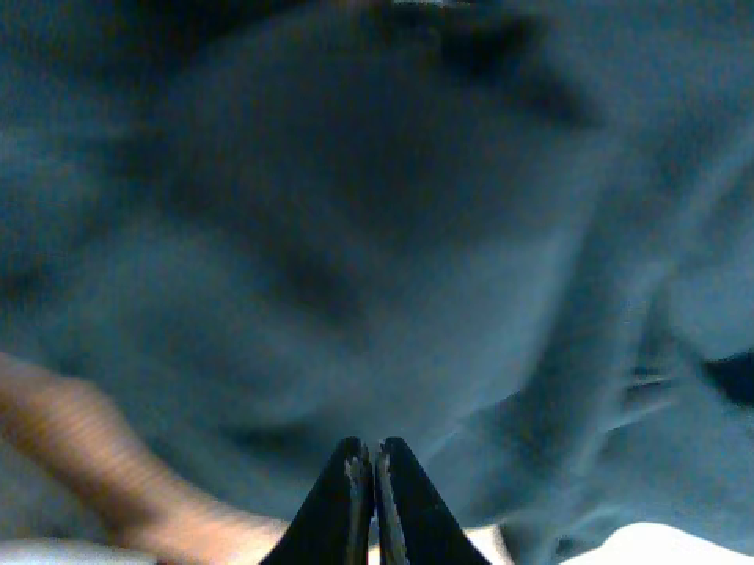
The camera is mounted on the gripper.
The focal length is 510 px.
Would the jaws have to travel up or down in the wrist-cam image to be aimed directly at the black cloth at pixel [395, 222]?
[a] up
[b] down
a
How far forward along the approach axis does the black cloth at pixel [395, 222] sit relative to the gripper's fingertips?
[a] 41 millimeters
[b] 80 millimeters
b
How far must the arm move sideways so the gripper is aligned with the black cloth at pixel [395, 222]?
right by 8 millimeters
